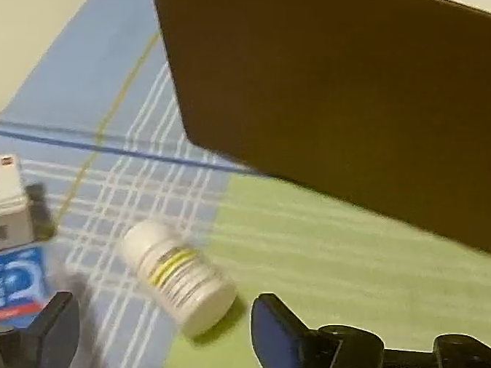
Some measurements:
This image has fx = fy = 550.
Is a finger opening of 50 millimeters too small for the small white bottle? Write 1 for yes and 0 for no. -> 0
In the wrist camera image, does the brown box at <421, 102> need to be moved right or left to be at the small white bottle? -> left
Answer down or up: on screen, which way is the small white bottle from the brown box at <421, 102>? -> down
